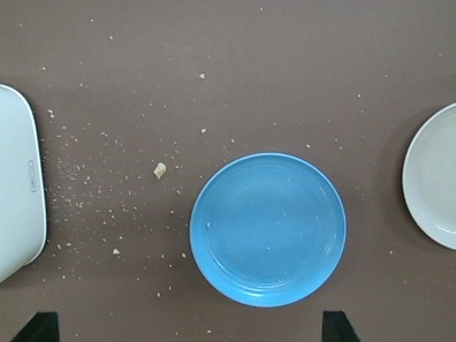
To fit around the blue plate, the fingers should spread 198 mm.
Measured from the camera, the blue plate is 577 mm away.
